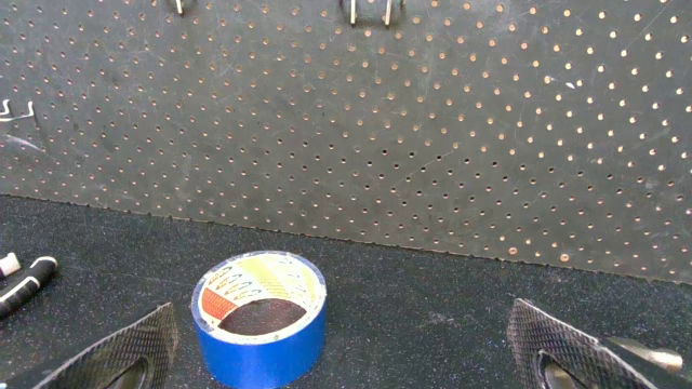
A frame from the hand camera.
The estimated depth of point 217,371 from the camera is 234 mm.
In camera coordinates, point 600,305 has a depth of 321 mm.
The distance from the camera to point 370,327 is 287 mm.
